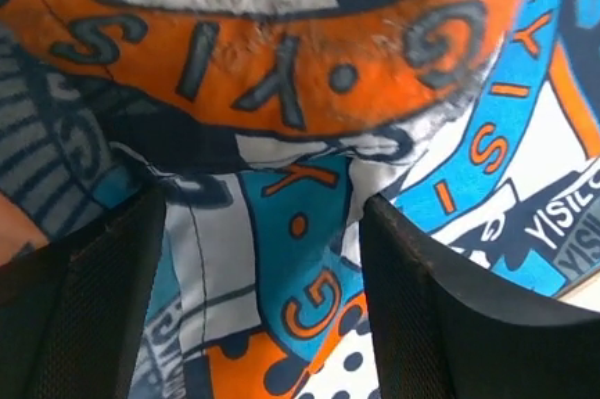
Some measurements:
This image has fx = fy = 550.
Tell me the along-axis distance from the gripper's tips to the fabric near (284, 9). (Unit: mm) About 13 mm
